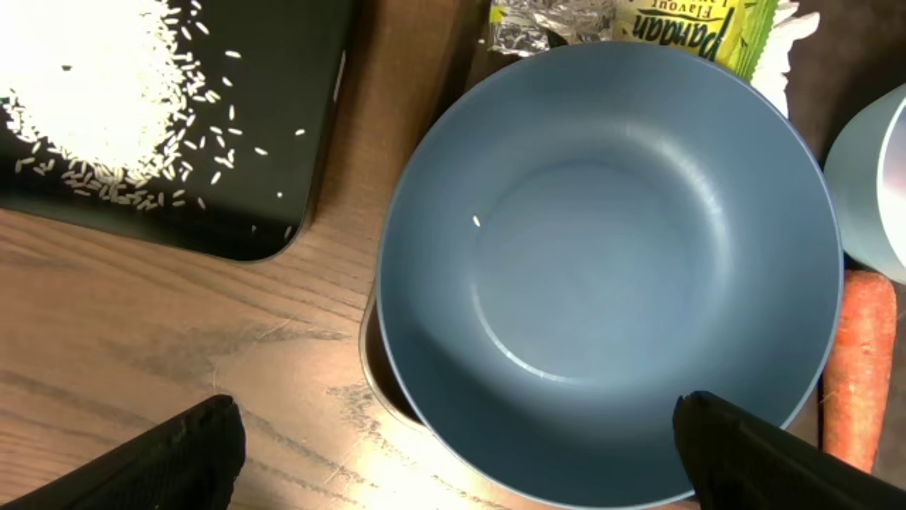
If I poke the large dark blue round dish located at (612,268) on its right side, will it slide toward the centre of the photo? Return JSON. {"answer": "yes"}
To drag the carrot away from the centre of the photo, which way should it be pulled, right or left? Return JSON. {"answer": "right"}
